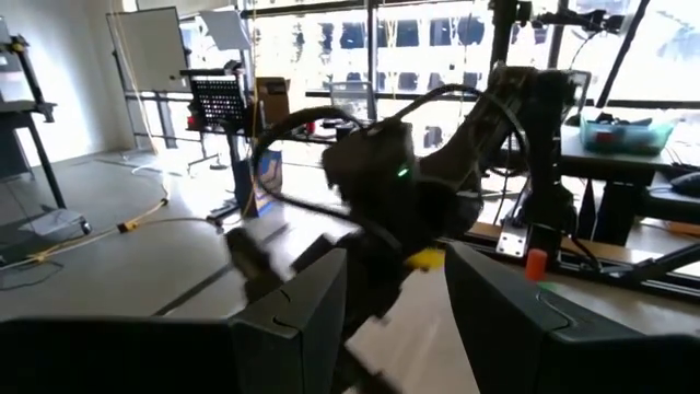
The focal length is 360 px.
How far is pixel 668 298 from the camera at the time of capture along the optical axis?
1.941 feet

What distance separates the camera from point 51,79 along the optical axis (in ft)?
13.275

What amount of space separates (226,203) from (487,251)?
279.1 cm

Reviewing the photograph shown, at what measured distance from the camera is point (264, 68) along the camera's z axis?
3885mm

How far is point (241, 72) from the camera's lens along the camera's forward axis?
2.336 metres

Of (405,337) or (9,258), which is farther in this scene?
(9,258)

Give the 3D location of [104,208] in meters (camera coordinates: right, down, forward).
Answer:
(-2.212, 0.072, 3.115)

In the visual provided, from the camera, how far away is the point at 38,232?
2.426 meters

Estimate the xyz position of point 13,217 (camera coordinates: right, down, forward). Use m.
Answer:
(-2.595, 0.129, 2.677)

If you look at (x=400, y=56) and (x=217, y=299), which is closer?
(x=217, y=299)

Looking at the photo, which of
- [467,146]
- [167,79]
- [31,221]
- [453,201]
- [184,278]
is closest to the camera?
[453,201]

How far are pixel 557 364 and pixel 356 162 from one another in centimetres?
20.2

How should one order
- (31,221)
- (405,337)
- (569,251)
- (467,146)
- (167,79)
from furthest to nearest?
(167,79) > (31,221) > (569,251) > (405,337) > (467,146)

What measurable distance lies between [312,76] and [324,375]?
12.919 feet

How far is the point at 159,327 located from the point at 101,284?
2568 millimetres

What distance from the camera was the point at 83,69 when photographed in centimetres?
429.6

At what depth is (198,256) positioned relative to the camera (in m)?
2.366

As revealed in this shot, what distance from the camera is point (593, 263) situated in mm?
656

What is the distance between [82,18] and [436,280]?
543.8 cm

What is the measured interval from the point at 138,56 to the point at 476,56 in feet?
11.472

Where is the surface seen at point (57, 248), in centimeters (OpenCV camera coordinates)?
(-208.5, 34.2, 246.5)

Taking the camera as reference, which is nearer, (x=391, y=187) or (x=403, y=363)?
(x=391, y=187)

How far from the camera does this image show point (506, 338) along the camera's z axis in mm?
70
